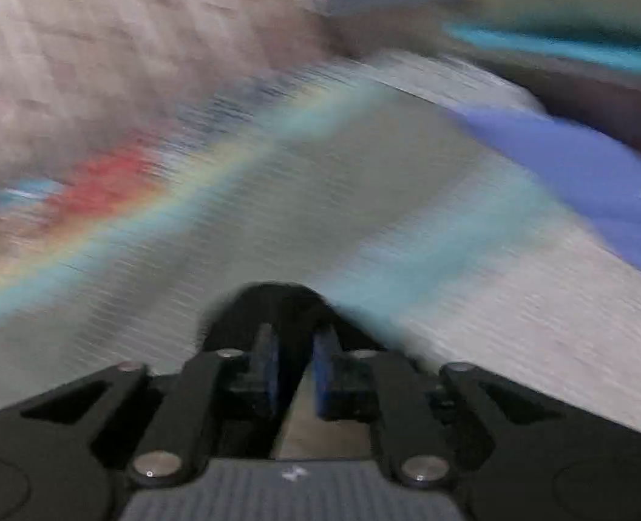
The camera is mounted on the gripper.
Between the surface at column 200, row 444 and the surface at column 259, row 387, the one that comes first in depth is the surface at column 200, row 444.
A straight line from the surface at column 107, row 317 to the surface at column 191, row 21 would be 88.8 centimeters long.
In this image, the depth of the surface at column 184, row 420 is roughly 6.9 centimeters.
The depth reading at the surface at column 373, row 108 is 68.1 centimeters.
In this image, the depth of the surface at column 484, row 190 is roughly 53.7 centimeters.
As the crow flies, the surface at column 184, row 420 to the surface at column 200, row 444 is 0.7 centimeters.
